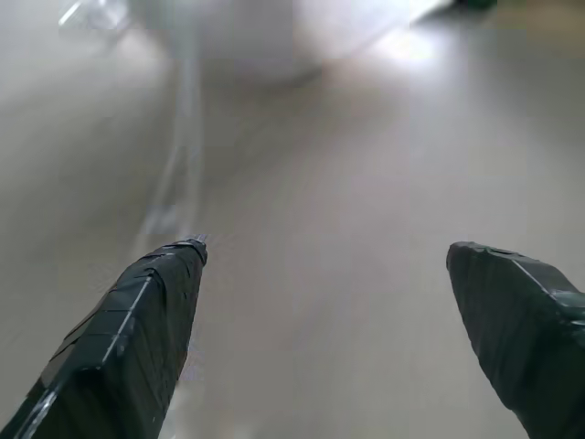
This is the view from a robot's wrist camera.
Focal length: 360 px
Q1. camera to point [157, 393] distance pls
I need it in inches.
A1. 2.7 inches.

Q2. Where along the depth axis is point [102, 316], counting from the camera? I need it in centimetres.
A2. 6.2 centimetres.

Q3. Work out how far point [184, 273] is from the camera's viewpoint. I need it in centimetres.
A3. 8.5 centimetres.

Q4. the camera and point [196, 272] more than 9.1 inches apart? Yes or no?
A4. No.

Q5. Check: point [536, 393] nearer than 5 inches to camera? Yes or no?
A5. Yes.

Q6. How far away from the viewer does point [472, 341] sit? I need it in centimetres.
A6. 8.8 centimetres.

